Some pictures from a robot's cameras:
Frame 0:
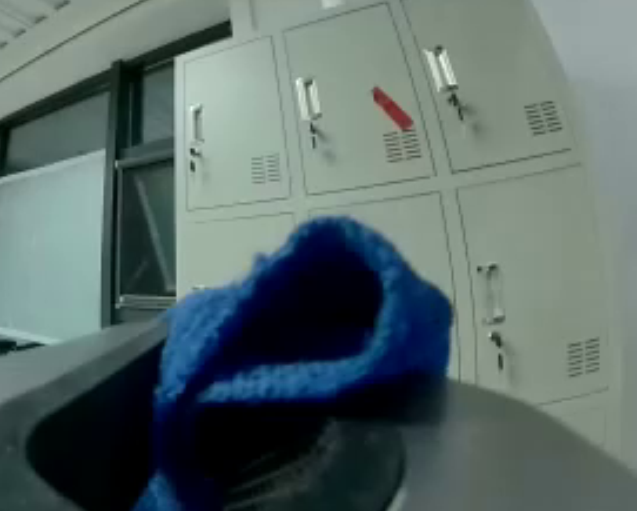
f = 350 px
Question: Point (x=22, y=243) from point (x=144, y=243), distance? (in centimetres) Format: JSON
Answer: {"value_cm": 112}

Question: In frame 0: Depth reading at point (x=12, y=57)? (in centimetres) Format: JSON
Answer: {"value_cm": 157}

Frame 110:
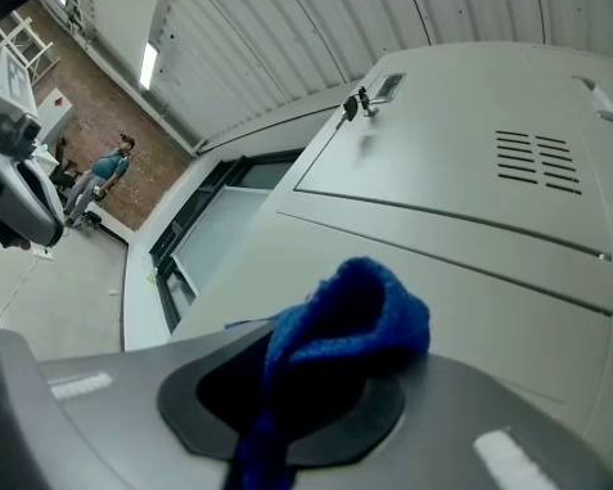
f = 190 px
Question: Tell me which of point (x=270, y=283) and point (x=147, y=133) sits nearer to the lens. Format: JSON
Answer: {"value": "point (x=270, y=283)"}

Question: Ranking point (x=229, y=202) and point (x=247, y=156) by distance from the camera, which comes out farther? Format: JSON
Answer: {"value": "point (x=247, y=156)"}

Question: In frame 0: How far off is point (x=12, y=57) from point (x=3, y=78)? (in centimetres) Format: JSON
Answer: {"value_cm": 19}

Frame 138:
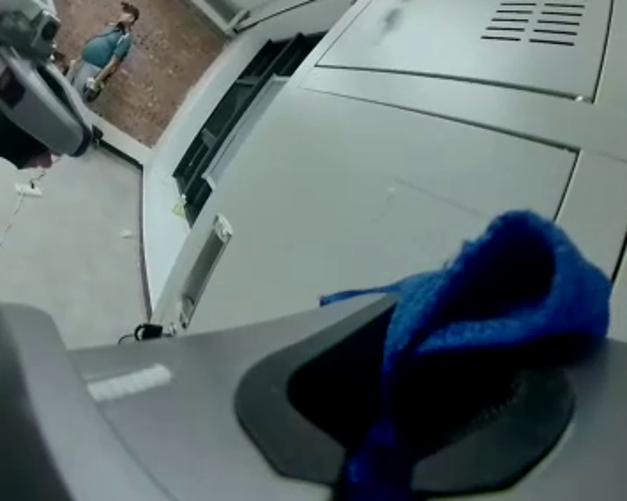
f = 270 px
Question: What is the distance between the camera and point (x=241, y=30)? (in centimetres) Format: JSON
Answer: {"value_cm": 333}

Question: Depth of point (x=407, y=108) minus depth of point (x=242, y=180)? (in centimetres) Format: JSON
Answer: {"value_cm": -11}

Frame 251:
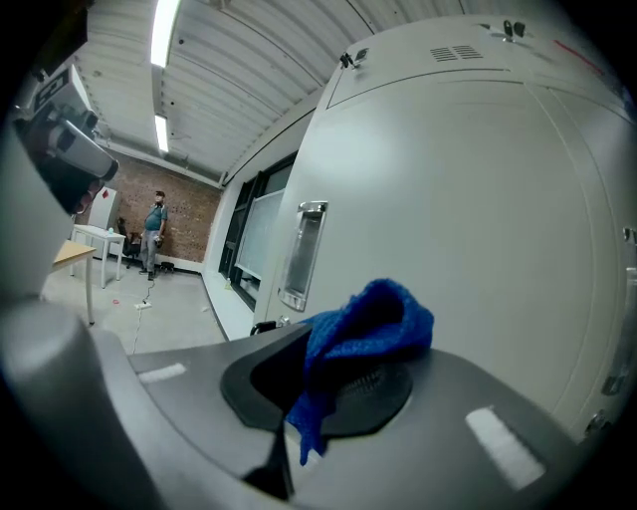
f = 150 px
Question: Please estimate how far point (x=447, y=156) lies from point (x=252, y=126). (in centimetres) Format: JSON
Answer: {"value_cm": 276}

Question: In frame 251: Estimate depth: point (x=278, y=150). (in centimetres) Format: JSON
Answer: {"value_cm": 195}

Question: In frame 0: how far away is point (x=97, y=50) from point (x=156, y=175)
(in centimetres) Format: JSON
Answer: {"value_cm": 92}

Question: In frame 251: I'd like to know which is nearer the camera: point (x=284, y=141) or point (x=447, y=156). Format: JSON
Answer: {"value": "point (x=447, y=156)"}

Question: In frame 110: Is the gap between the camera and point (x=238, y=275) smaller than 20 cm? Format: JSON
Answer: {"value": true}

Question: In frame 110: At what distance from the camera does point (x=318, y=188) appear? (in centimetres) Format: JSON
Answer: {"value_cm": 18}

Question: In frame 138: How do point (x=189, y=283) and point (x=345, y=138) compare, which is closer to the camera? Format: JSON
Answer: {"value": "point (x=345, y=138)"}

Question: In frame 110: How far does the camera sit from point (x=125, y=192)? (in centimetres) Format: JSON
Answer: {"value_cm": 279}

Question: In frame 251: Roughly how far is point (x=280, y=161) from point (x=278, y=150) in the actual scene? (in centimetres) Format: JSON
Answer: {"value_cm": 20}

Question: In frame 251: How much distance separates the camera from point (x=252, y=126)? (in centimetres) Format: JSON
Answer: {"value_cm": 178}

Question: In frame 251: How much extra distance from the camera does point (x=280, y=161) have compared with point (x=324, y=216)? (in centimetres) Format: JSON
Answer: {"value_cm": 201}

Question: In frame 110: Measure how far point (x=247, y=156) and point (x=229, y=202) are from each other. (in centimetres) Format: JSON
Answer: {"value_cm": 95}

